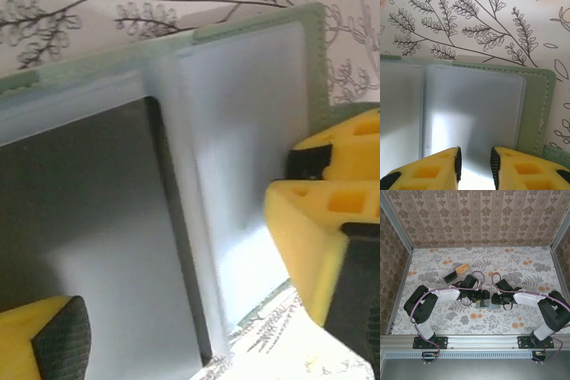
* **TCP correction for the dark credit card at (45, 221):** Left: 4.2 cm, up: 1.4 cm
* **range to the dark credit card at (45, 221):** 10.1 cm
